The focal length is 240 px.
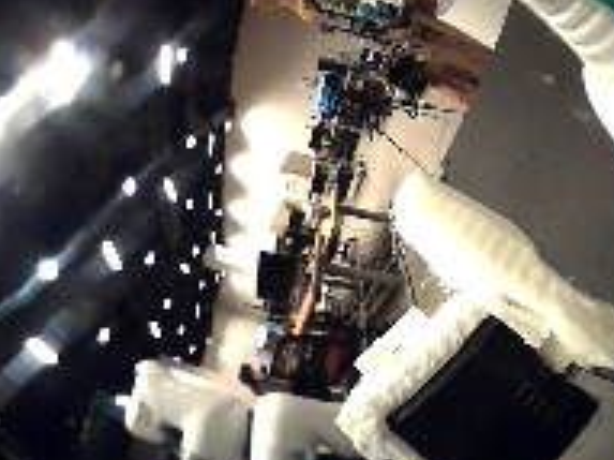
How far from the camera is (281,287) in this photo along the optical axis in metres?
2.491

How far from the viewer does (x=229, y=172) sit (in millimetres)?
6503

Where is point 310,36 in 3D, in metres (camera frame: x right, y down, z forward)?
(-0.073, -3.858, 4.028)

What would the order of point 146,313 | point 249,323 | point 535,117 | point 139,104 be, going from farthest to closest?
point 249,323 → point 146,313 → point 139,104 → point 535,117

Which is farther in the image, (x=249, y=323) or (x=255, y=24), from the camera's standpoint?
(x=249, y=323)

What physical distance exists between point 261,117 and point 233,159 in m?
1.453

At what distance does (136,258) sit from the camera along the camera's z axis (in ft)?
15.046

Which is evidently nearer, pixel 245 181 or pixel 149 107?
pixel 149 107

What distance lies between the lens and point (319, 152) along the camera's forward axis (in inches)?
207.68

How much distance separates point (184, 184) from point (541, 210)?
238.64 inches

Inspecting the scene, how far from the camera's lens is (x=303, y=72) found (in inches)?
178.07

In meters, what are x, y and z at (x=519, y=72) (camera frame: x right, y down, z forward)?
(0.299, -0.210, 0.217)

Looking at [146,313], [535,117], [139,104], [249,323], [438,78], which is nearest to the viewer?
[535,117]

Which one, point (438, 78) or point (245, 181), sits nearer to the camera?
point (438, 78)

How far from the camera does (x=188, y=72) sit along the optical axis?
12.648 feet

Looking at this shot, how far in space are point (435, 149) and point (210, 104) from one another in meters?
4.989

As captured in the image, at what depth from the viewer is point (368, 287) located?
10.750 feet

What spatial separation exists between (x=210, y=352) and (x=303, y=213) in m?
5.159

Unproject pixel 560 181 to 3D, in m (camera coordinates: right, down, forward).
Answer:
(0.262, -0.033, 0.170)

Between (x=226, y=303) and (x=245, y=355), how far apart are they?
160.5 cm

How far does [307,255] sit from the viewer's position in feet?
8.093

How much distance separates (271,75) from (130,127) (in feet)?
10.201

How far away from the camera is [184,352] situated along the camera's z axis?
6759 millimetres
